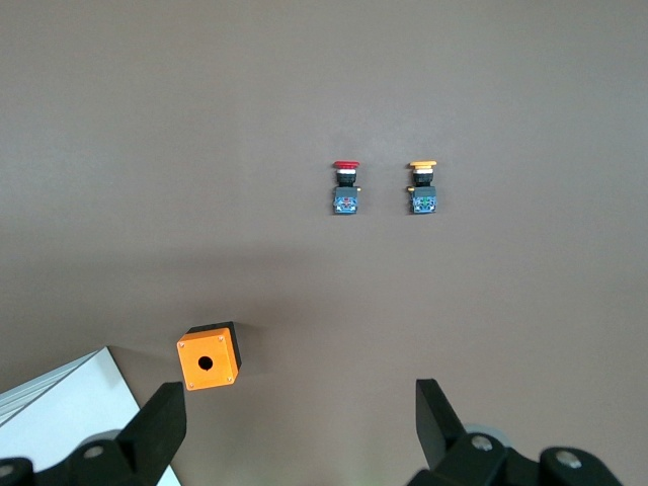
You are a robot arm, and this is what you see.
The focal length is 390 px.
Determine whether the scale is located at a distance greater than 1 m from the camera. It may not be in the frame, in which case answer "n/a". n/a
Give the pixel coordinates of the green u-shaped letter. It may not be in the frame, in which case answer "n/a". n/a
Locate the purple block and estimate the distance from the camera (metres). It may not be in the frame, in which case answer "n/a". n/a
